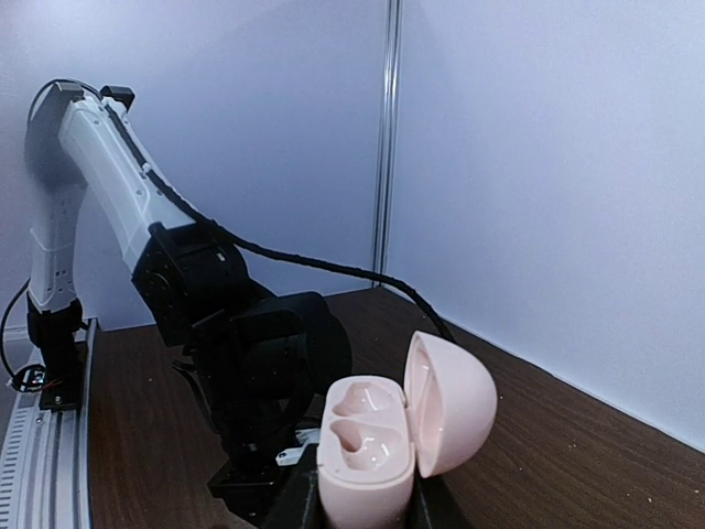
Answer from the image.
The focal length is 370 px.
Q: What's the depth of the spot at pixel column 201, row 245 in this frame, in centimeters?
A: Maybe 26 cm.
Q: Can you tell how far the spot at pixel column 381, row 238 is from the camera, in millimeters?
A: Approximately 1005 mm.
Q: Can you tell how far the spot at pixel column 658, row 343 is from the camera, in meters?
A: The depth is 0.44 m.
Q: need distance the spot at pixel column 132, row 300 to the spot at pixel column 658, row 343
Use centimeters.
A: approx 98 cm
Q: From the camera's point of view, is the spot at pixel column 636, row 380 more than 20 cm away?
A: yes
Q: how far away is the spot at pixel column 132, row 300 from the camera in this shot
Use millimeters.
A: Somewhere near 696 mm.
